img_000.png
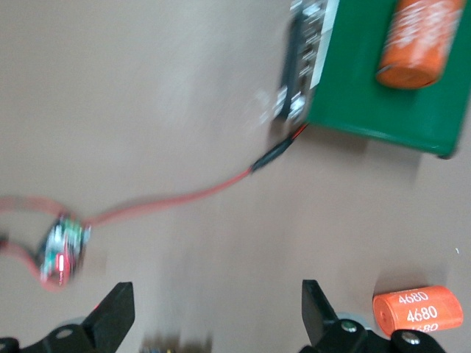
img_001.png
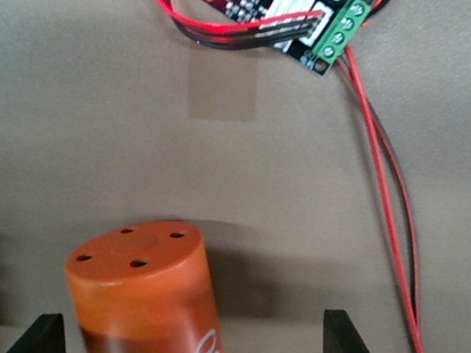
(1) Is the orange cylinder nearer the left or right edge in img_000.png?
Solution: right
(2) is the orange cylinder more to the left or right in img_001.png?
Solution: left
